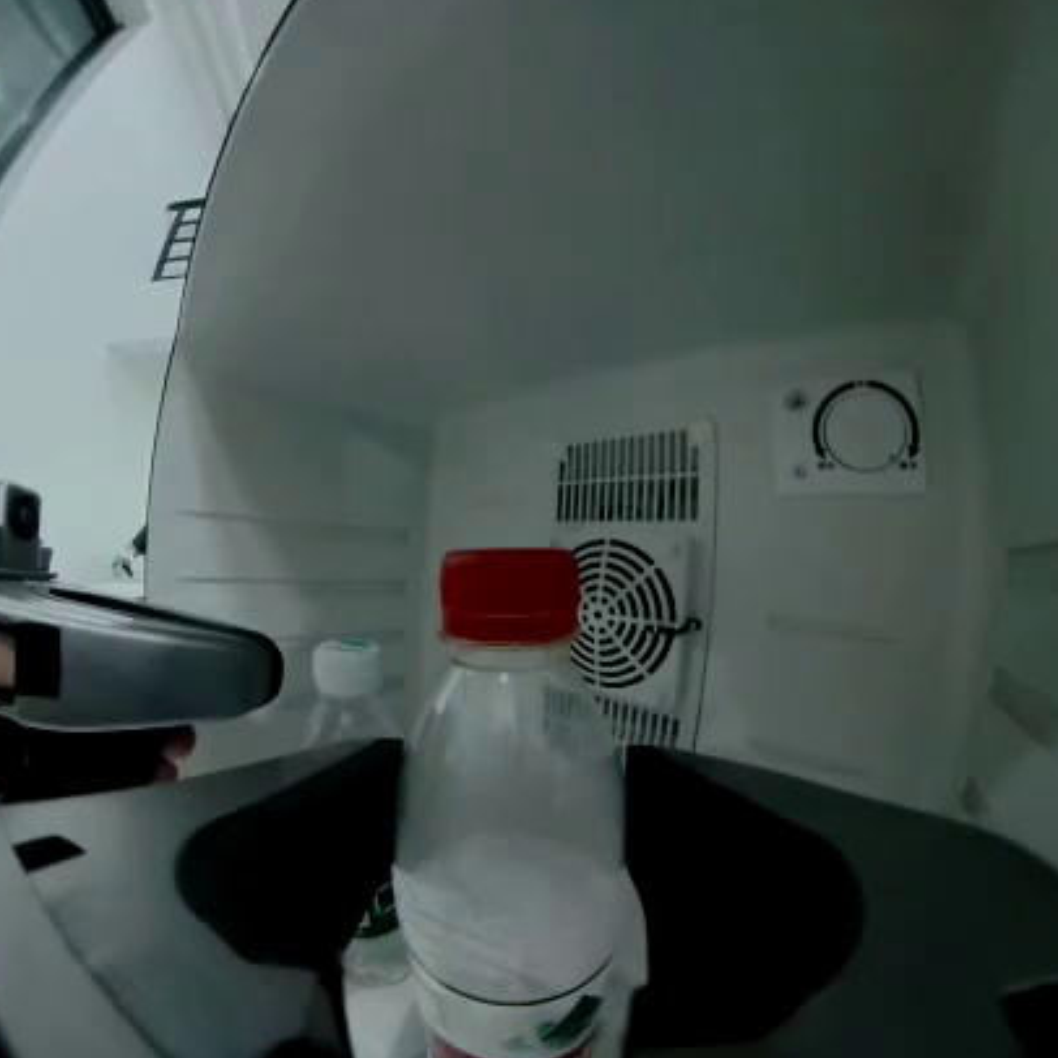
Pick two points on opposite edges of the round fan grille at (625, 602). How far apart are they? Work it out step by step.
Actual size ≈ 7.5 cm
Endpoints: (621, 687), (629, 542)
Size in pixels = sqrt((629 - 621)^2 + (687 - 542)^2) = 145 px
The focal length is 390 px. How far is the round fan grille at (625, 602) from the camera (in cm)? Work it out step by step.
Distance = focal length * actual size / size in pixels = 390 * 7.5 / 145 = 20.2 cm
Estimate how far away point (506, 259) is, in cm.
12.9
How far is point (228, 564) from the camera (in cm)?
21.2
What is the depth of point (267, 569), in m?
0.230
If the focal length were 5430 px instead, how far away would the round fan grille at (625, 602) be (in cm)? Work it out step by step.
Distance = focal length * actual size / size in pixels = 5430 * 7.5 / 145 = 280.9 cm
